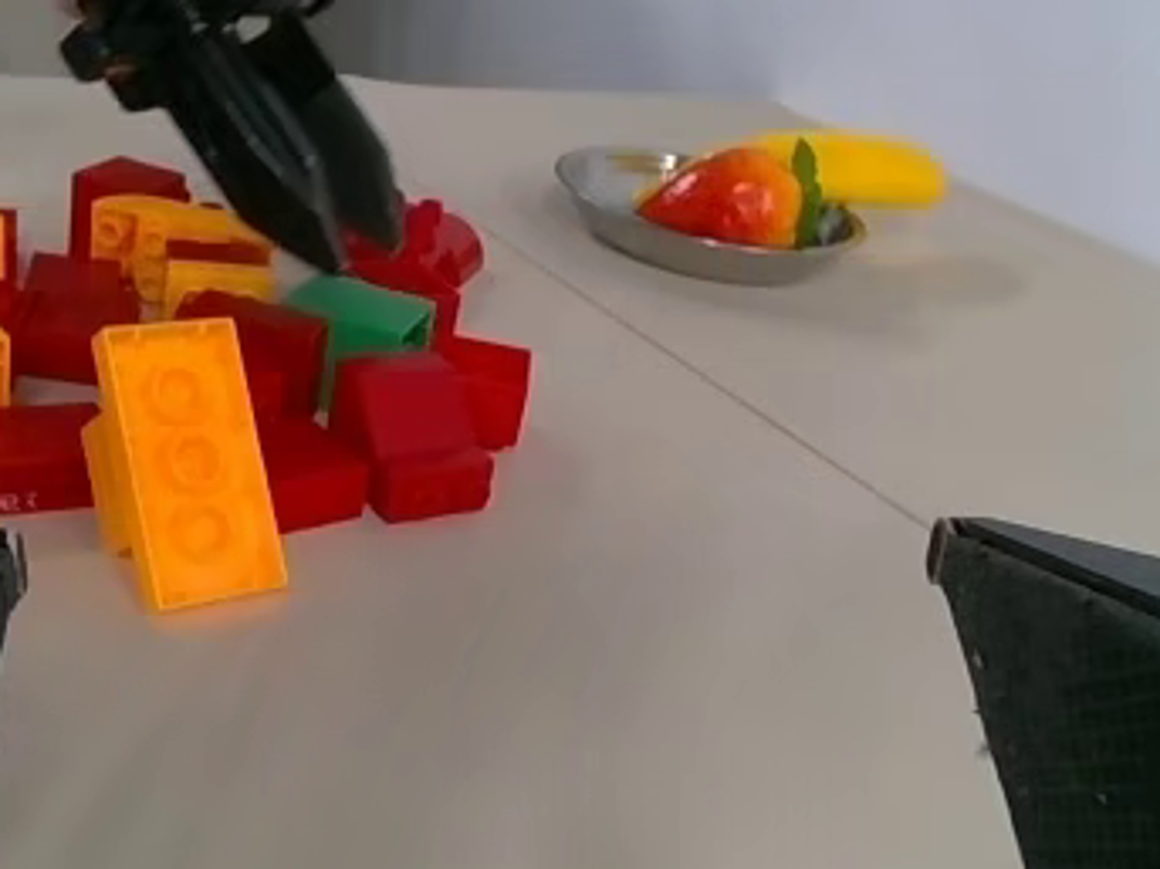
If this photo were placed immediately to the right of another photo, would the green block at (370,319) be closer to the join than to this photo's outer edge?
yes

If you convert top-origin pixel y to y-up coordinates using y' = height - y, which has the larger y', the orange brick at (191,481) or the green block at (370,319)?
the green block

